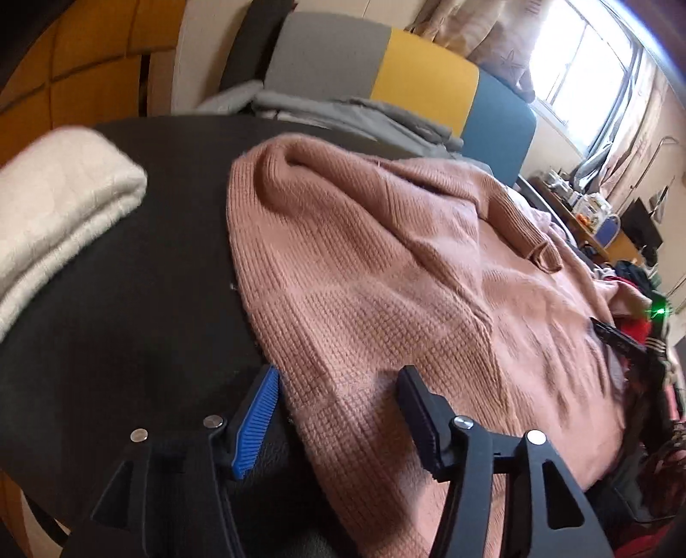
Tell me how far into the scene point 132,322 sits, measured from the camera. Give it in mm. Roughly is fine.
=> 119 mm
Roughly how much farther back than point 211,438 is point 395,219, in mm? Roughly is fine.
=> 105 mm
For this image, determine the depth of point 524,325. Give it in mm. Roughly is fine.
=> 183 mm
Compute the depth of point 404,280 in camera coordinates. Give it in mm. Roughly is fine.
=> 152 mm
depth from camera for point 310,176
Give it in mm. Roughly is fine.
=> 170 mm
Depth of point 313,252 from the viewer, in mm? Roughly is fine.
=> 157 mm
